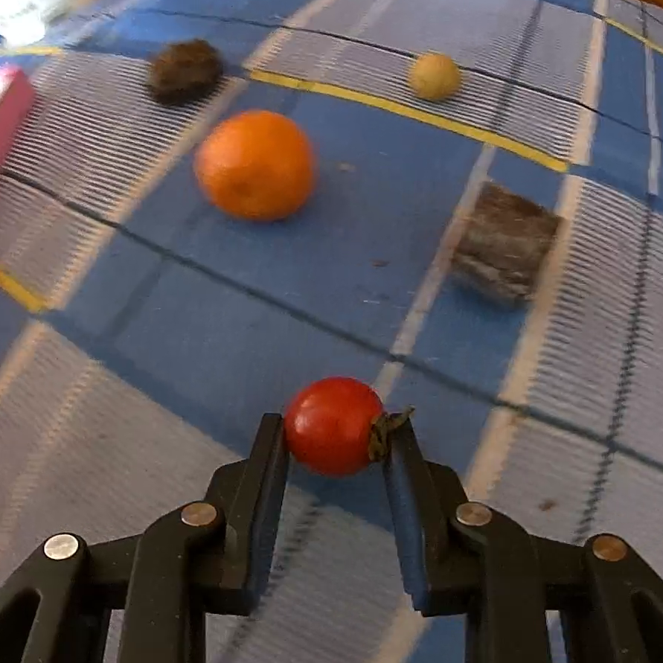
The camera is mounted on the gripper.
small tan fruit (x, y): (434,76)
